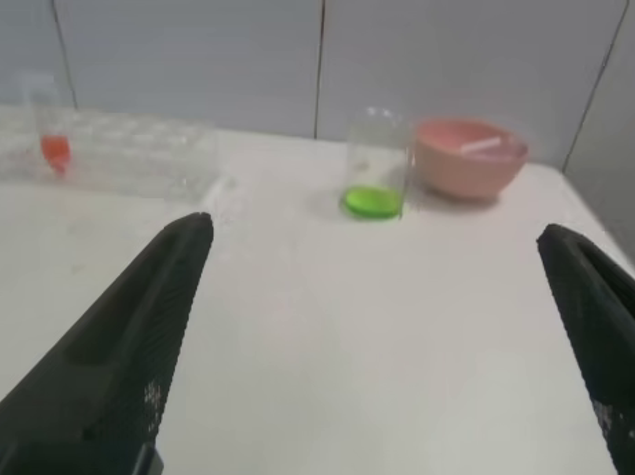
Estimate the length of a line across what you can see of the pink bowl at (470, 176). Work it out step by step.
Actual size ≈ 12.6 cm
Opposite edges: (415, 155), (524, 163)
Apparent size = √((524 - 415)² + (163 - 155)²) = 109 px
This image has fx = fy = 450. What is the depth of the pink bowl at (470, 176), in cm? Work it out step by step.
Distance from the camera = focal length × actual size / apparent size = 450 × 12.6 / 109 = 52.0 cm
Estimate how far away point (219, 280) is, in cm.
40.3
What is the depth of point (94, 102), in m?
0.728
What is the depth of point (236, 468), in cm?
26.0
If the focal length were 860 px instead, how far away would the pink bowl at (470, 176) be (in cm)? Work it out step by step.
Distance from the camera = focal length × actual size / apparent size = 860 × 12.6 / 109 = 99.4 cm
